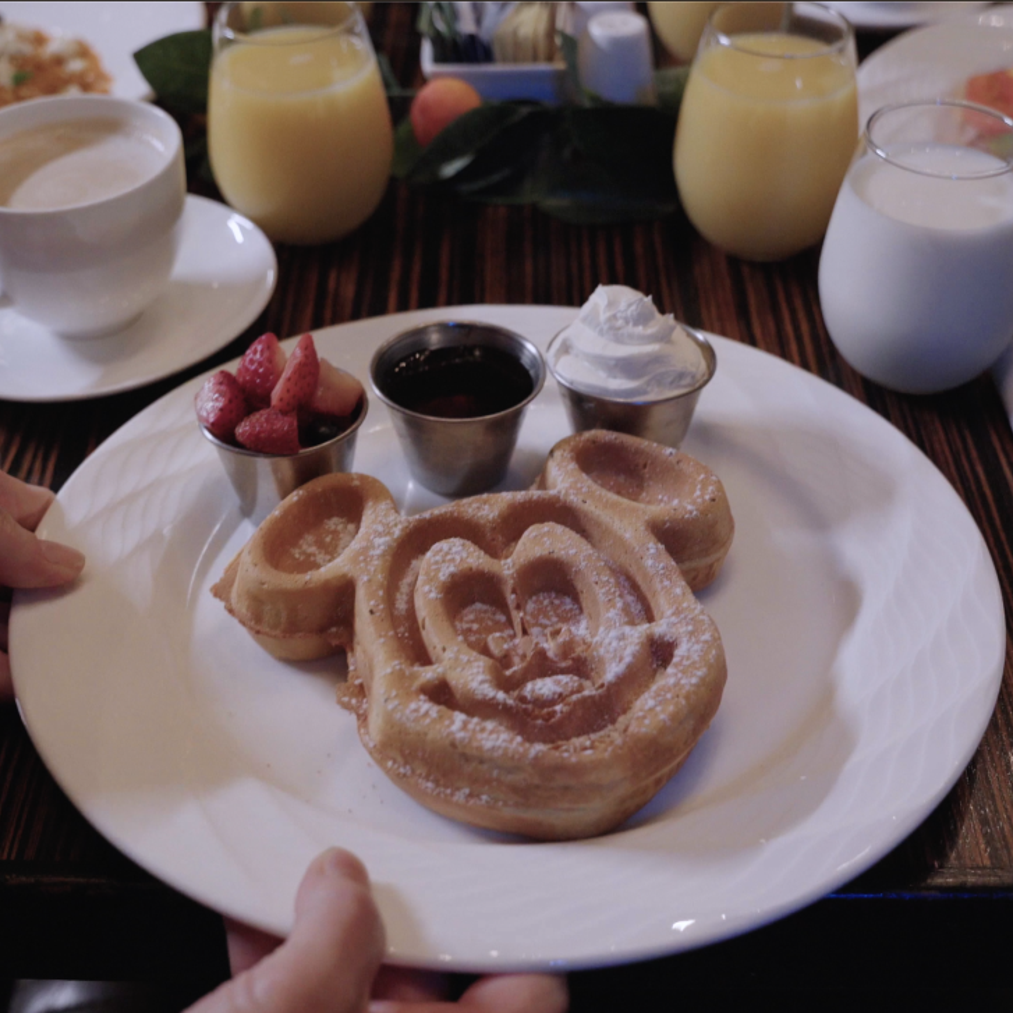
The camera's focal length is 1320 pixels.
> Range to the ramekin of strawberries located at <280, 420> in millimetres? Digits only.
434
> In this picture, how far from the camera is the white saucer in millimetres? Digits only.
517
> Distance from camera to the glass of milk located at <928, 245>: does it exceed 800 millimetres?
No.
> how far away is the white coffee cup from the camera in this shot
Use millimetres. Digits only.
487
